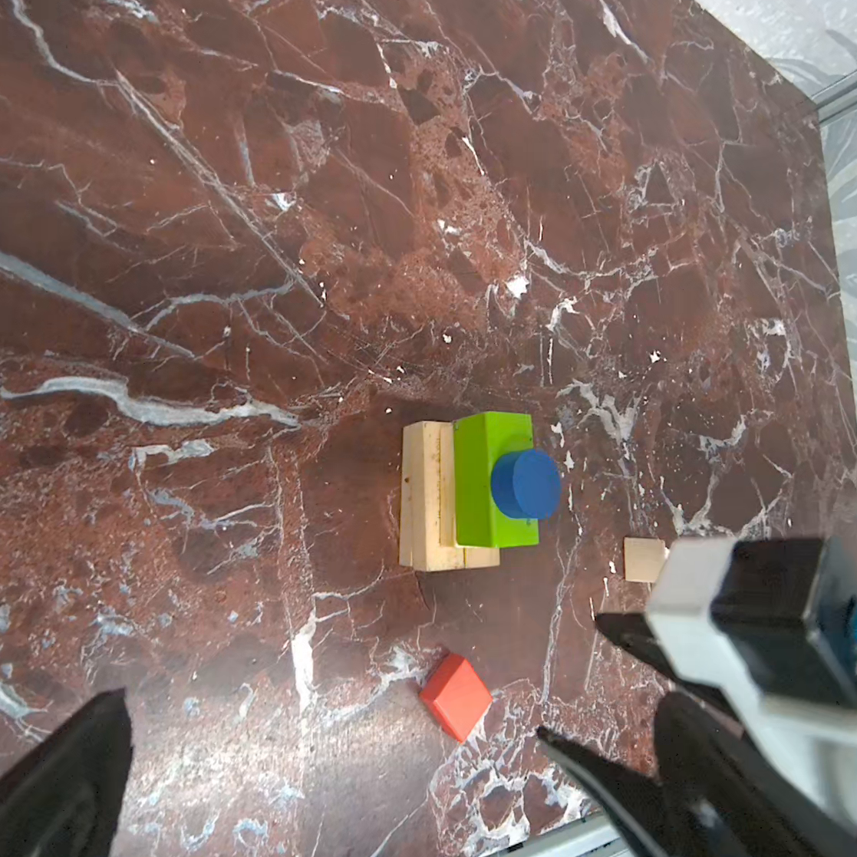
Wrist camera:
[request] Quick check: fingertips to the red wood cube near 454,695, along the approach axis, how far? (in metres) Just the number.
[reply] 0.133
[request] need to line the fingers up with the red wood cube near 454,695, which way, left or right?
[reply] right
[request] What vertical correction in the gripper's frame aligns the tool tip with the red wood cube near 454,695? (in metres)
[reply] down by 0.165
